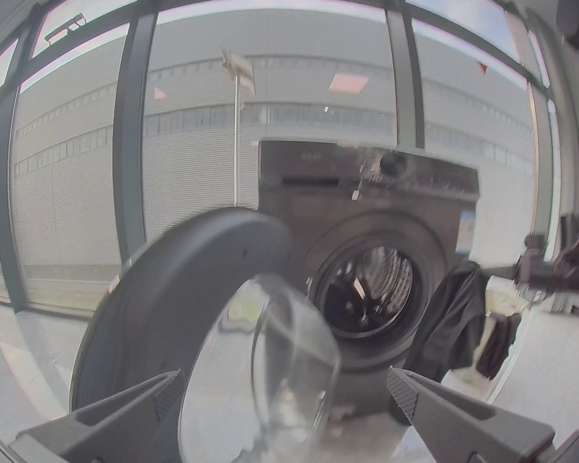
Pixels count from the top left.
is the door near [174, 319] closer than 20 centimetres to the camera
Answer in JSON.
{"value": true}

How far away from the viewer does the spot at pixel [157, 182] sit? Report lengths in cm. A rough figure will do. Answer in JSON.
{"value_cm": 108}

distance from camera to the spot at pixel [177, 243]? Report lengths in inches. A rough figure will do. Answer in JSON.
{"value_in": 6}

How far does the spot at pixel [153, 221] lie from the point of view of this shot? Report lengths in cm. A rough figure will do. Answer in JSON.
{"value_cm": 110}

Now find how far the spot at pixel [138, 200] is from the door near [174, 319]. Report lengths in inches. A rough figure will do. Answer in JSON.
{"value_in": 47}

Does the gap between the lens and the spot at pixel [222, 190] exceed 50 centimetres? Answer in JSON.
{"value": true}

